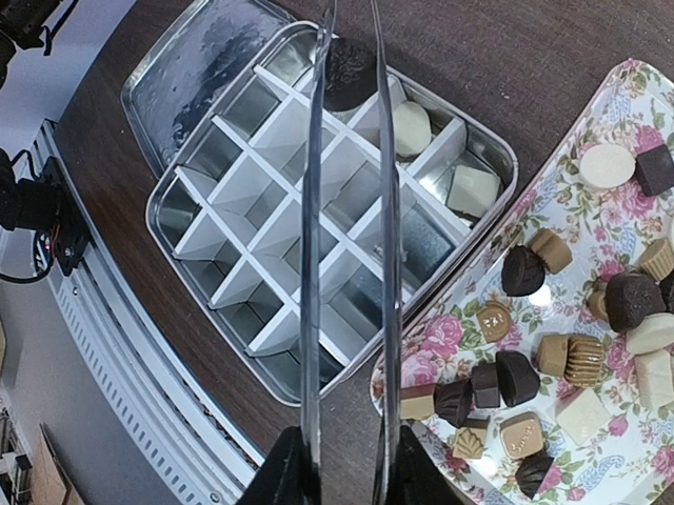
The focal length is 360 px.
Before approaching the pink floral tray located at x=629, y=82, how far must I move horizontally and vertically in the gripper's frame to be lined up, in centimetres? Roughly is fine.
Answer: right: 20 centimetres, up: 12 centimetres
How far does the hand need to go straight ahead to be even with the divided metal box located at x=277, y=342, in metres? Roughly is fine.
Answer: 0.11 metres
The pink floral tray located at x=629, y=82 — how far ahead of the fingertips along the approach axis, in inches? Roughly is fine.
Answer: 6 inches
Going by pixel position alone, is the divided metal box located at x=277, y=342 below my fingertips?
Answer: no
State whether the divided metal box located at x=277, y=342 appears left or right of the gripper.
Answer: left
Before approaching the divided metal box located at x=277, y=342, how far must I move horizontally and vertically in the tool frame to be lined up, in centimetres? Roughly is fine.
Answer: left: 4 centimetres, down: 5 centimetres
